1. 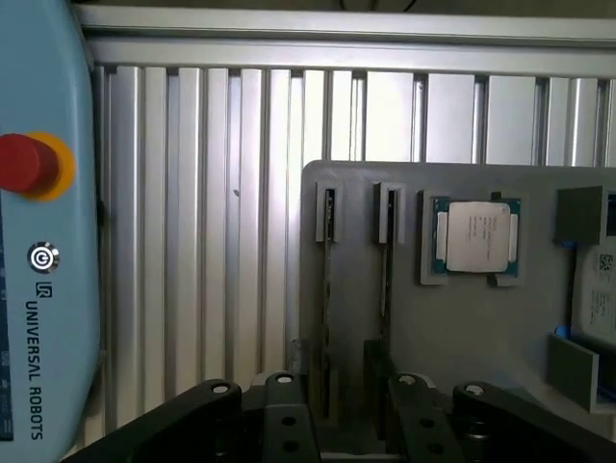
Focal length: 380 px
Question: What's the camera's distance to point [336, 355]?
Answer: Roughly 24.2 cm

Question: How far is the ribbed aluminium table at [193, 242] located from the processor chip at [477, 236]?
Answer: Roughly 17.7 cm

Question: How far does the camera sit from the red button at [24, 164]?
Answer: Roughly 18.4 cm

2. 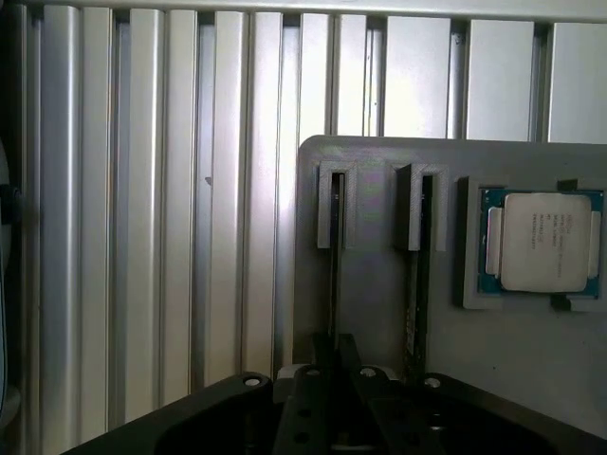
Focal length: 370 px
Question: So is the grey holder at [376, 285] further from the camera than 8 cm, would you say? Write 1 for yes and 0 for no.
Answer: 1

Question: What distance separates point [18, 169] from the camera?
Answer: Roughly 17.7 cm

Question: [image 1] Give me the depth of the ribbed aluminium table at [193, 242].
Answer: Roughly 24.8 cm

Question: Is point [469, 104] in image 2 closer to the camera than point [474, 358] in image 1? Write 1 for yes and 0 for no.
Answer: 1

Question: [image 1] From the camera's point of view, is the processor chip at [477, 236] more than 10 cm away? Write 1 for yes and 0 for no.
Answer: 1

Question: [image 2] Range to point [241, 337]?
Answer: Roughly 18.2 cm

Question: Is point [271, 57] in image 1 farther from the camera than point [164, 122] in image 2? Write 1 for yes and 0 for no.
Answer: 1

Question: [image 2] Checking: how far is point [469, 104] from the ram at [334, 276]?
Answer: Roughly 10.4 cm

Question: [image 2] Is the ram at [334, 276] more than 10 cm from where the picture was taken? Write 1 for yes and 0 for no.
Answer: 1

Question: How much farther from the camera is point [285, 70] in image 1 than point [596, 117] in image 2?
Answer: 6.7 cm

